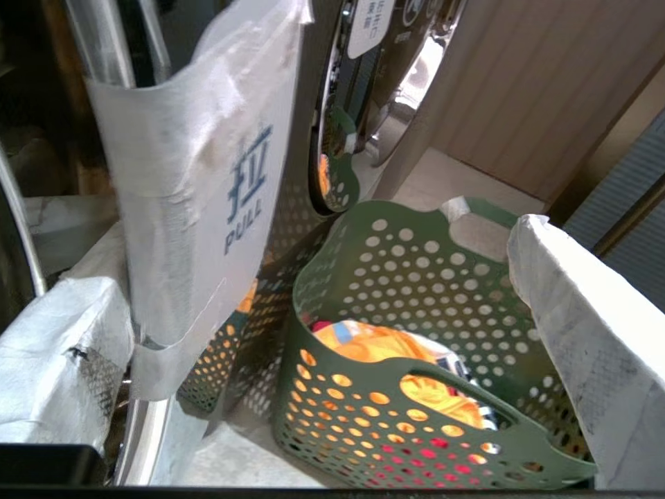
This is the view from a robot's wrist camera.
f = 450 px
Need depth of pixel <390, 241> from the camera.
61.2 cm
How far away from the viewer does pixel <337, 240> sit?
59.9 cm
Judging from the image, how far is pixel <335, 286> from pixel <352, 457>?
24.0 cm
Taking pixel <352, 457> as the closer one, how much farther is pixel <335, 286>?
16.3 cm
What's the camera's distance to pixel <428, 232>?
59.2 cm
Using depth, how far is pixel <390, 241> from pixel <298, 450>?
28.7 cm
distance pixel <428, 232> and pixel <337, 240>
11.7 cm
